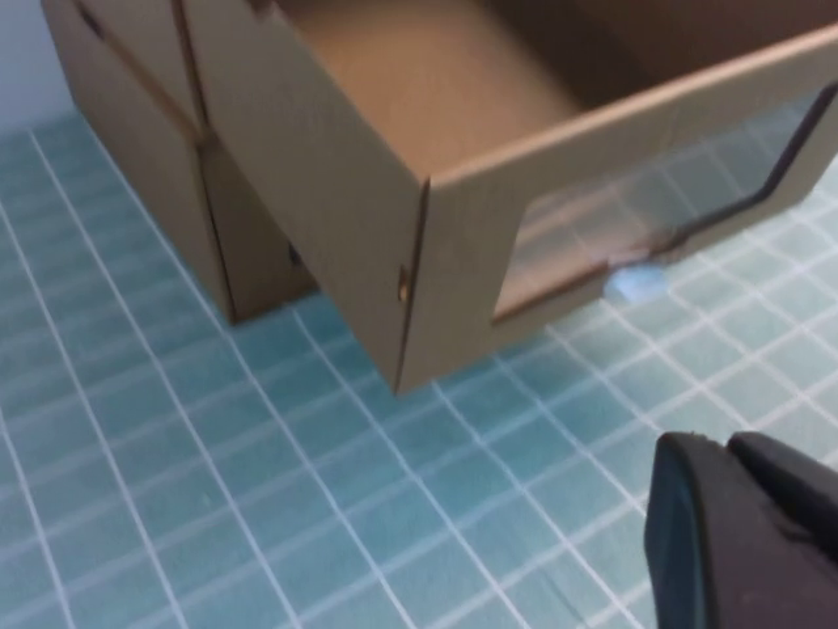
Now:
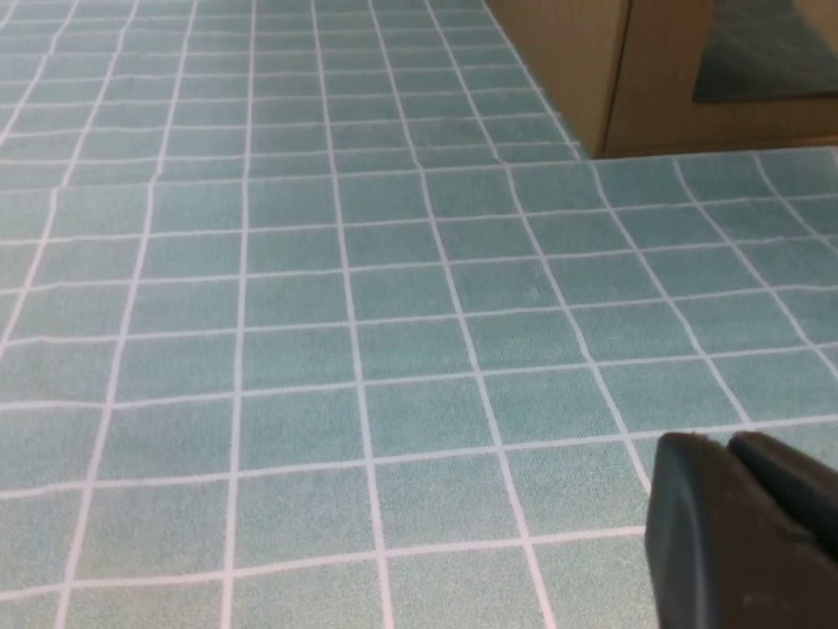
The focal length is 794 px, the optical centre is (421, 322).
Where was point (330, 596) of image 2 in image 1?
out of view
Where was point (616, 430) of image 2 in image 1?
[286, 618]
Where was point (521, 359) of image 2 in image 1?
[207, 576]
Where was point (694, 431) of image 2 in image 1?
[343, 595]
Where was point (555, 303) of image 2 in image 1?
[224, 503]
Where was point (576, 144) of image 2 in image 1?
[214, 310]
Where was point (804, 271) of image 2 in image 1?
[404, 402]
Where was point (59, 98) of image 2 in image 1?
out of view
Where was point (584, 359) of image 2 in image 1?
[255, 555]
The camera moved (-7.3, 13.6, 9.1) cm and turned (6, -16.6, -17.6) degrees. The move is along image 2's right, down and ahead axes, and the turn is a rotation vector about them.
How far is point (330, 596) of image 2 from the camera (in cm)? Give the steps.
In image 1: out of view, so can't triangulate
Estimated depth ≈ 24.1 cm
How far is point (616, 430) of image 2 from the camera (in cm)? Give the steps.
In image 1: (286, 618)
Lens distortion: small
With the camera's turn undone = (286, 618) rotated by (-6, 16.6, 17.6) degrees = (416, 686)
Shift in y = 686 - 430 = 256 px
Pixels from centre = 686 - 322 = 364 px
Depth = (focal length × move down - pixels from centre × move ahead) / shift = (794 × 13.6 - 364 × 9.1) / 256 = (10798.4 - 3312.4) / 256 = 7486 / 256 = 29.2 cm
